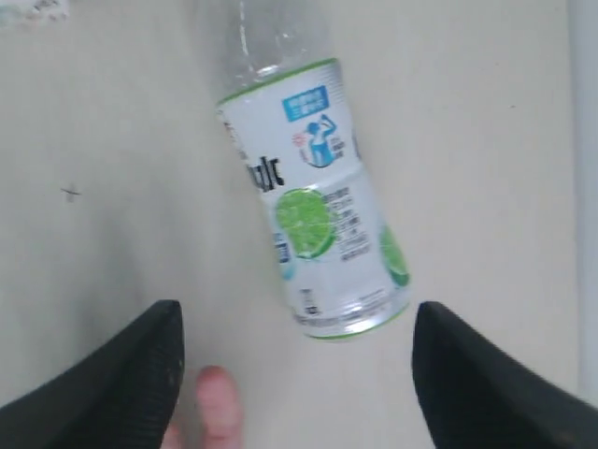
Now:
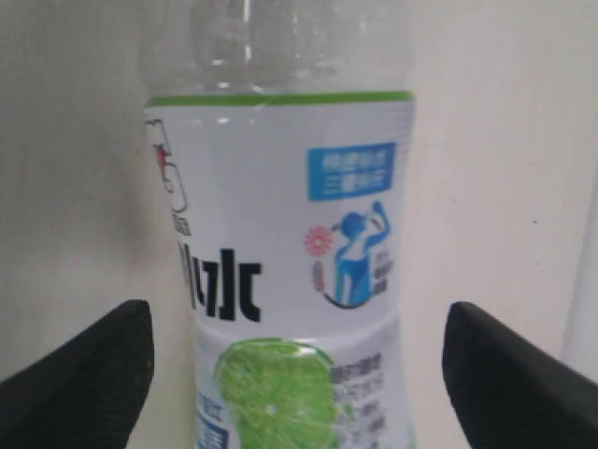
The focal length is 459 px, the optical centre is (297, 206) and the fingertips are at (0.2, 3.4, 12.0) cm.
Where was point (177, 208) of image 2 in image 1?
[239, 148]
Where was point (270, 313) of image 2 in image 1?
[287, 179]
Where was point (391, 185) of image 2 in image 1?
[330, 105]
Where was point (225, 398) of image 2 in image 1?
[281, 227]
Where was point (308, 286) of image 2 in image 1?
[300, 161]
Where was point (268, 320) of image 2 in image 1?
[287, 182]
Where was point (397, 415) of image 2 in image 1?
[369, 217]
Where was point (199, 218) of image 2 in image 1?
[248, 148]
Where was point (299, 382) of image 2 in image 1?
[308, 206]
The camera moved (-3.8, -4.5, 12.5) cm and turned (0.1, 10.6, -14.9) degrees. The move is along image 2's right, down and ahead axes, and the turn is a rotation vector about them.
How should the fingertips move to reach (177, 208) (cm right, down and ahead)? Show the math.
In image 1: (239, 148)
Lens distortion: small
With the camera's turn undone = (239, 148) rotated by (-0.1, -10.6, 14.9) degrees = (168, 122)
Disparity in y = 122 − 208 = -86 px
Pixels from centre = 122 − 206 = -84 px
Depth = (focal length × move down − pixels from centre × move ahead) / disparity = (459 × (-4.5) − (-84) × 12.5) / (-86) = (-2065.5 − (-1050)) / (-86) = -1015.5 / (-86) = 11.8 cm
Right of the camera = (x − centre x) × depth / focal length = (177 − 297) × 11.8 / 459 = -3.1 cm
Down from the camera = (y − centre y) × depth / focal length = (208 − 206) × 11.8 / 459 = 0.1 cm
From the fingertips = (right, down, depth) − fingertips = (-3.1, 0.1, 11.8) − (0.2, 3.4, 12.0) = (-3.3, -3.3, -0.2) cm
Would closing now pinch that exact spot? no
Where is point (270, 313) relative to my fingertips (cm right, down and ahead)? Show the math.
In image 1: (287, 179)
Lens distortion: small
With the camera's turn undone = (287, 179) rotated by (-0.1, -10.6, 14.9) degrees = (209, 166)
Disparity in y = 166 − 313 = -147 px
Pixels from centre = 166 − 206 = -40 px
Depth = (focal length × move down − pixels from centre × move ahead) / disparity = (459 × (-4.5) − (-40) × 12.5) / (-147) = (-2065.5 − (-500)) / (-147) = -1565.5 / (-147) = 10.6 cm
Right of the camera = (x − centre x) × depth / focal length = (270 − 297) × 10.6 / 459 = -0.6 cm
Down from the camera = (y − centre y) × depth / focal length = (313 − 206) × 10.6 / 459 = 2.5 cm
From the fingertips = (right, down, depth) − fingertips = (-0.6, 2.5, 10.6) − (0.2, 3.4, 12.0) = (-0.8, -0.9, -1.4) cm
Would closing now pinch that exact spot? maybe
